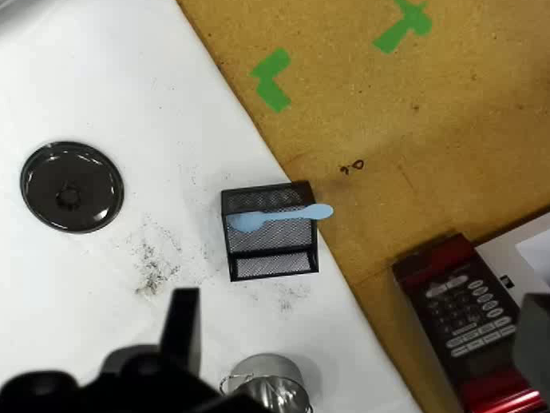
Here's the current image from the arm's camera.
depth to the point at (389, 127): 28.6 inches.
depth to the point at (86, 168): 27.6 inches.
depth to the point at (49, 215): 28.5 inches.
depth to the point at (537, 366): 5.9 inches.
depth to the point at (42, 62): 25.6 inches.
